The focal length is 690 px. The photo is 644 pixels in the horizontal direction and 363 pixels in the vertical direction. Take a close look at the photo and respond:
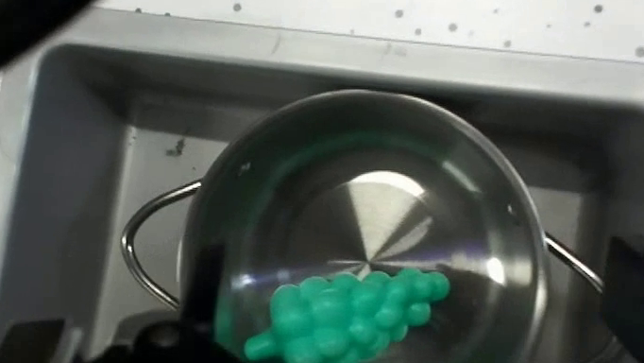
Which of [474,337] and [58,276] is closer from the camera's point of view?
[474,337]

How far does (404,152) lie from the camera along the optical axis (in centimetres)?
27.5

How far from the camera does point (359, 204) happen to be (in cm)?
29.8

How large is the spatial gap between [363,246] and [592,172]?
96 millimetres

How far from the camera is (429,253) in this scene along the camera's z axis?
0.29 m

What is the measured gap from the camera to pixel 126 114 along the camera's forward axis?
1.049 feet

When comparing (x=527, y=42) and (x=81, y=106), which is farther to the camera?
(x=81, y=106)

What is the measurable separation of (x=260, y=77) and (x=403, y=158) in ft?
0.22

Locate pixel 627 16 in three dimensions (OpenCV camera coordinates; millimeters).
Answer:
(98, -53, 227)

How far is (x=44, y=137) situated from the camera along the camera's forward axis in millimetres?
270

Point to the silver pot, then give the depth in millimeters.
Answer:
(347, 159), 288 millimeters

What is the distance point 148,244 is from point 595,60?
19.0 centimetres

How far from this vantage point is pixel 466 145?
0.795ft

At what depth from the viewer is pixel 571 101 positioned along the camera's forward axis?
0.23 m

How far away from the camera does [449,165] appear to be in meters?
0.26

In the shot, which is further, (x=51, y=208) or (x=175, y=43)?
(x=51, y=208)

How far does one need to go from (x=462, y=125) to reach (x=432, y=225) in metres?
0.06

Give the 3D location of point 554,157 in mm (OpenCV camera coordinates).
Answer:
(93, -10, 280)
